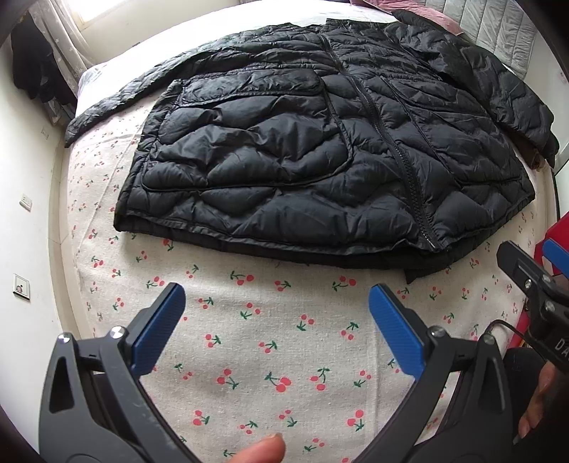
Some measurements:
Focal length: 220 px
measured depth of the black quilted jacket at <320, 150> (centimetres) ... 18.0
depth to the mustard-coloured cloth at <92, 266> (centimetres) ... no mustard-coloured cloth in this image
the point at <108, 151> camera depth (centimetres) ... 24.0
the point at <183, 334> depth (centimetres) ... 13.6
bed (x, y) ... <249, 338>
